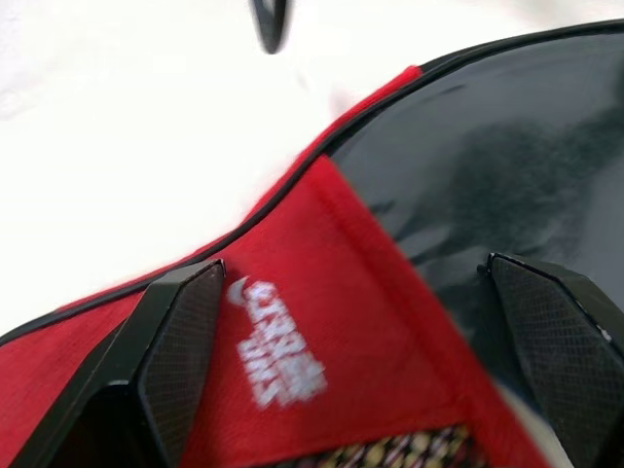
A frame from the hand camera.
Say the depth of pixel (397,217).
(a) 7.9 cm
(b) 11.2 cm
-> (b) 11.2 cm
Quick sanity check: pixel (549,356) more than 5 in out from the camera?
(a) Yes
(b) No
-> (b) No
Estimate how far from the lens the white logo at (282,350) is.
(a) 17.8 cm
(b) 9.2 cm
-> (b) 9.2 cm
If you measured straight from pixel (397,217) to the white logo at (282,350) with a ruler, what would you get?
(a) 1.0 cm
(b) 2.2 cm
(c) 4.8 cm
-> (c) 4.8 cm
